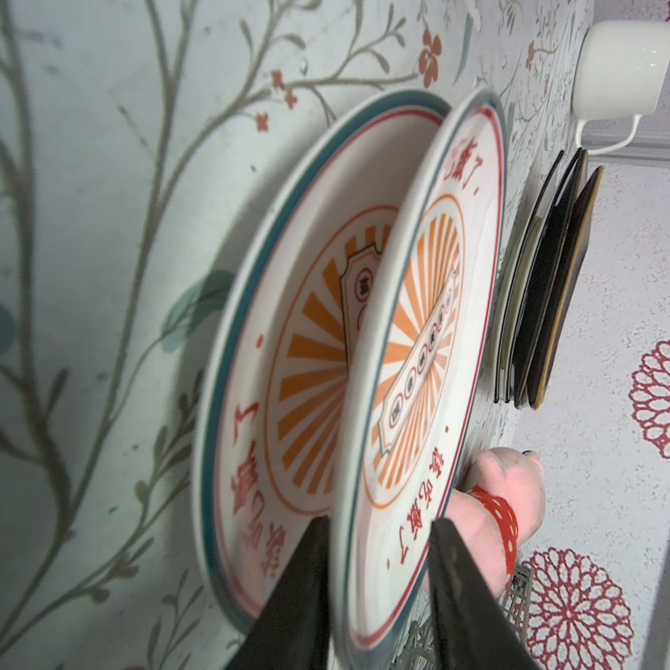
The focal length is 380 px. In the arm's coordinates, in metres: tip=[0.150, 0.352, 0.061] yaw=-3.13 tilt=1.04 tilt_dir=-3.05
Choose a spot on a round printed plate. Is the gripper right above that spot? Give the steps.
Round printed plate: at (270, 448)
Going straight down, the gripper lands at: (284, 488)
Gap right in the picture ≈ -0.003 m
Gap up in the picture ≈ 0.016 m
Picture right, in the arm's axes = (cos(yaw), sin(yaw)) = (cos(-3.13), sin(-3.13)) = (-1.000, -0.012)
Picture up, in the arm's axes = (-sin(yaw), cos(yaw)) = (0.012, -1.000)
Move = gap right × picture right + gap up × picture up = -0.003 × (-1.000, -0.012) + 0.016 × (0.012, -1.000) = (0.003, -0.016) m
Goal = tip + move = (0.150, 0.352) + (0.003, -0.016) = (0.153, 0.336) m
Distance to move = √(0.003² + (-0.016)²) = 0.016 m
Lined up (within 0.02 m)? 0.016 < 0.02, so yes
